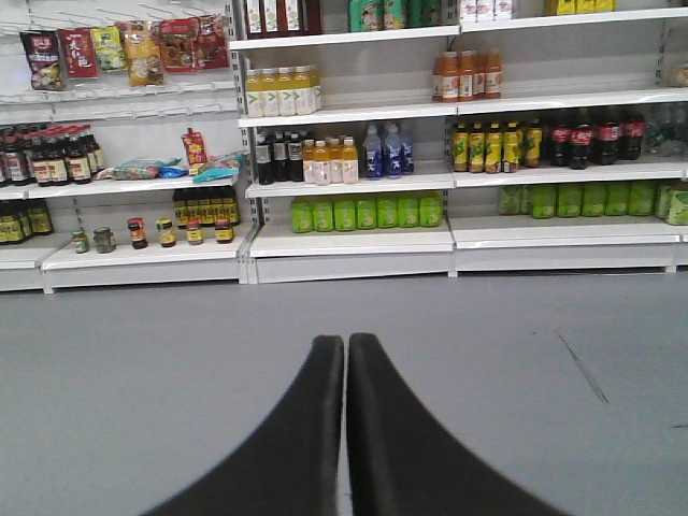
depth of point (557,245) 2112 mm.
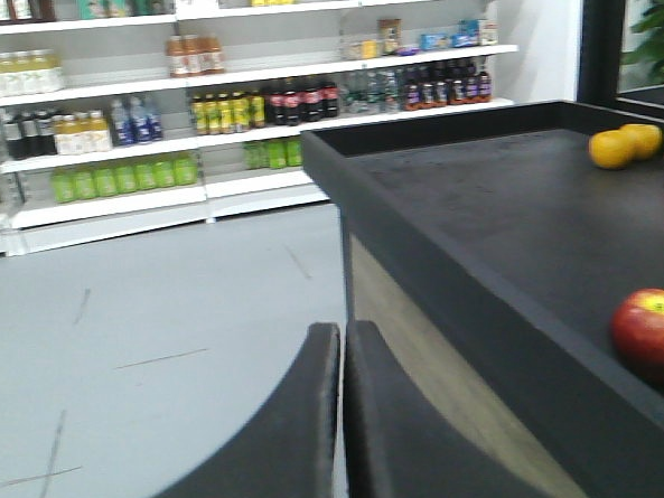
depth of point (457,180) 1117 mm.
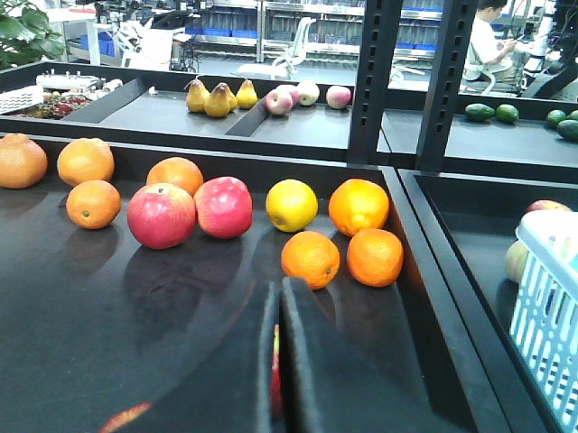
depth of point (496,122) 1494 mm.
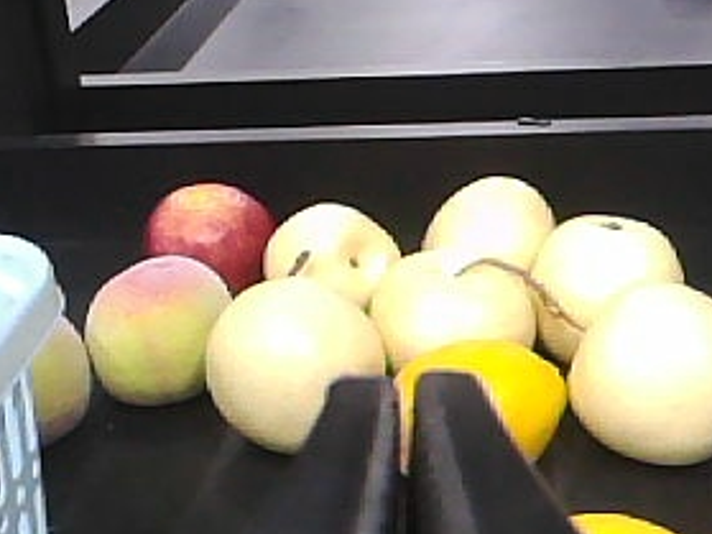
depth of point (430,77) 893 mm.
